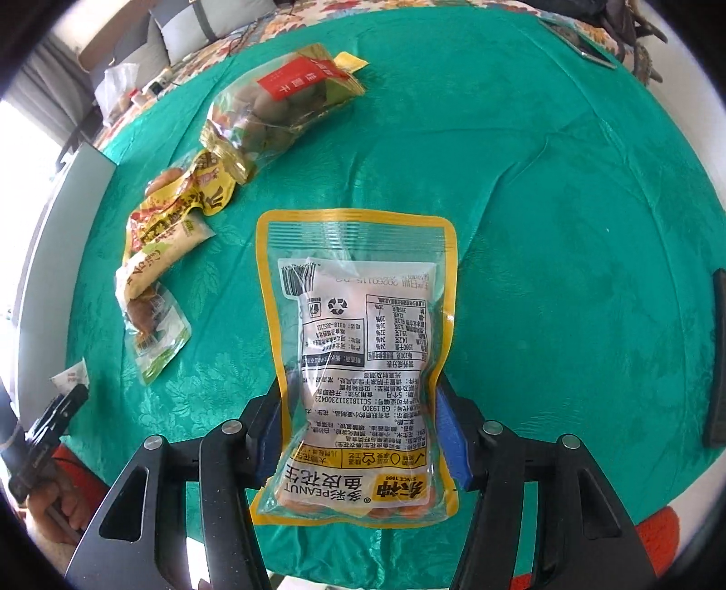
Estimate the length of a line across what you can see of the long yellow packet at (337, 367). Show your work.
Actual size ≈ 6.8 cm
Edge pixels: (275, 367), (441, 369)
Size in pixels = sqrt((441 - 275)^2 + (369 - 367)^2) = 166 px
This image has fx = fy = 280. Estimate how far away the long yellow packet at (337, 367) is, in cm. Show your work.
Depth = focal length * actual size / size in pixels = 280 * 6.8 / 166 = 11.5 cm
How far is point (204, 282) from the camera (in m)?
0.20
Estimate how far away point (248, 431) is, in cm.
7.6
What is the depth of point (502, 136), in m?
0.17
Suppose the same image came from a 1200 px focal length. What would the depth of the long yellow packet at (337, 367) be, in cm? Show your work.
Depth = focal length * actual size / size in pixels = 1200 * 6.8 / 166 = 49.2 cm
